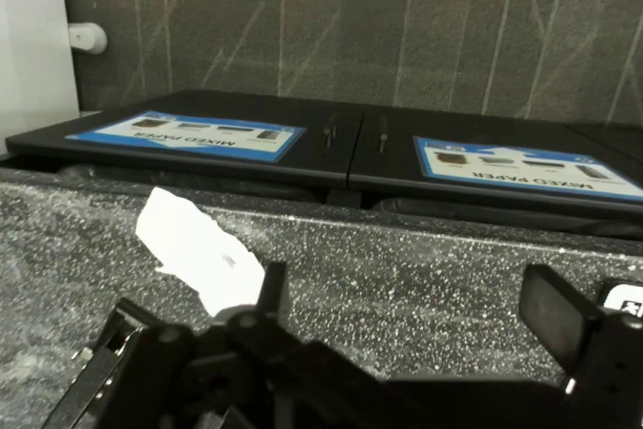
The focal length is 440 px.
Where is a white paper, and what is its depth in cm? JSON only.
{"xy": [203, 255], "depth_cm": 35.8}
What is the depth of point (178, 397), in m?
0.093
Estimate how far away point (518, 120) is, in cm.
104.2
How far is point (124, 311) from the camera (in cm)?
40.6
